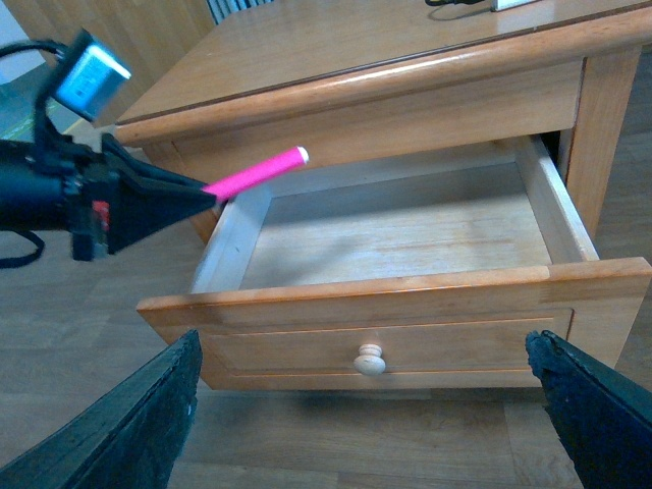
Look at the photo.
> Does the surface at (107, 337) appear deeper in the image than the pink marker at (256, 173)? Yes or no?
Yes
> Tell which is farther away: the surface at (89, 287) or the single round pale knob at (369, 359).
The surface at (89, 287)
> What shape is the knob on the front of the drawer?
The knob is round.
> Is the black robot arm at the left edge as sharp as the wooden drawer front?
No, the black robot arm looks blurrier than the drawer front.
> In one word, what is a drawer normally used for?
Storage
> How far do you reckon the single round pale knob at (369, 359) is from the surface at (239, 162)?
About 9.4 inches
